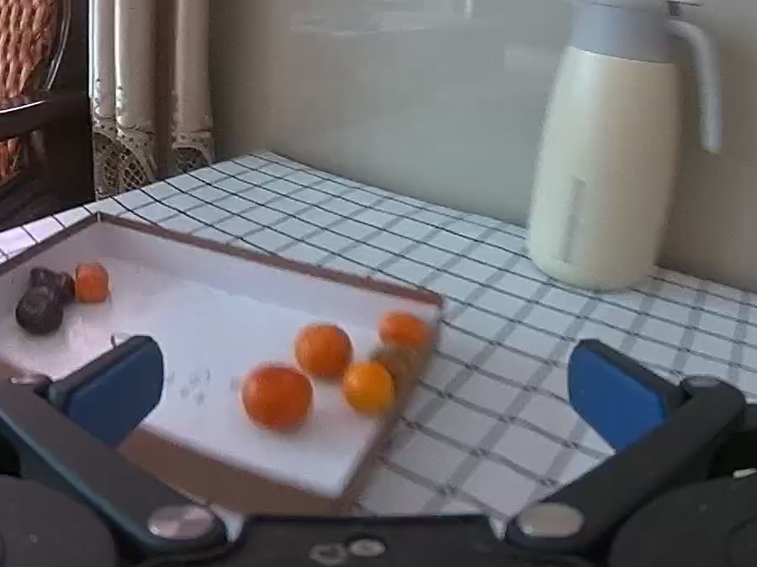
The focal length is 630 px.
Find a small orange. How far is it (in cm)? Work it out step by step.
Location: (367, 384)
Endpoints: (364, 361), (372, 414)
Size in pixels = √((372 - 364)² + (414 - 361)²) = 54 px
Actual size ≈ 3.5 cm
Depth = focal length · actual size / size in pixels = 630 · 3.5 / 54 = 40.8 cm
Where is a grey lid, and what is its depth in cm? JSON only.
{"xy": [615, 23], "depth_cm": 49.1}
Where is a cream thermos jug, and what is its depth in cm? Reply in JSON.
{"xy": [605, 171], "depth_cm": 51.8}
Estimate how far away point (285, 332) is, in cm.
46.9
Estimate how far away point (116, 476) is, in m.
0.063
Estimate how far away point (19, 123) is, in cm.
85.0
